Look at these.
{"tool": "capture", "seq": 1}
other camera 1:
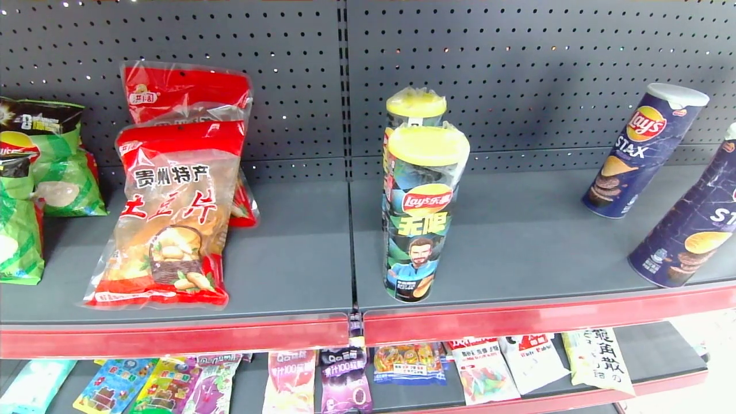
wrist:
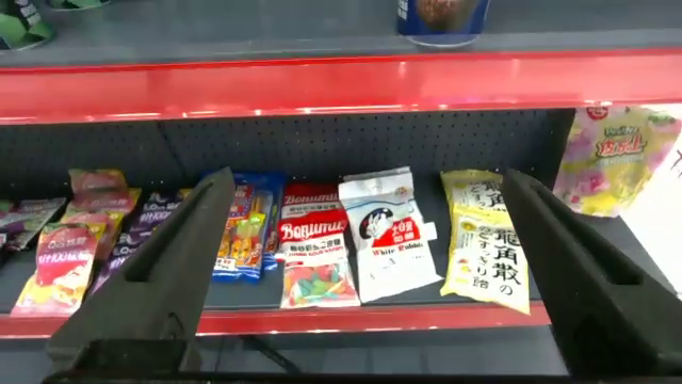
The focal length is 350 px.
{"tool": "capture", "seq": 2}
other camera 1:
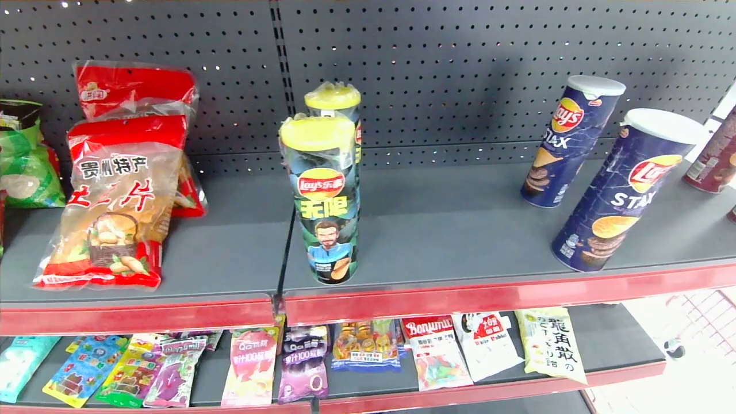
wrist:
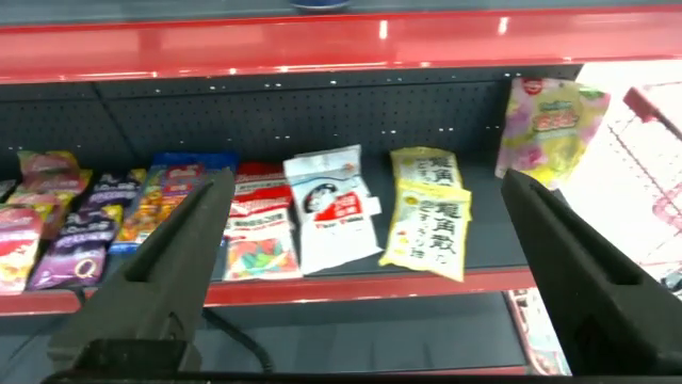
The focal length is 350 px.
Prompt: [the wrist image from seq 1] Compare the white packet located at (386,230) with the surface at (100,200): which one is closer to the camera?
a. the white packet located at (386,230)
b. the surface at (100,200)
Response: a

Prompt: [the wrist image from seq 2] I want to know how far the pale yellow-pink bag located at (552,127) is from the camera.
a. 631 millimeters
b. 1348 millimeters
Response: a

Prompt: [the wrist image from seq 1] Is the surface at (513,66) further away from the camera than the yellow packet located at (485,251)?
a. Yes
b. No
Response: b

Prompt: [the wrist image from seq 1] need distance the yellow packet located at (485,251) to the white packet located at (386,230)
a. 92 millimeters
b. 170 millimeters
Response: b

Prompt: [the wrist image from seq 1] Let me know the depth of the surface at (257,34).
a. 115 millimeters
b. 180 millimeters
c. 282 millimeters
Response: c

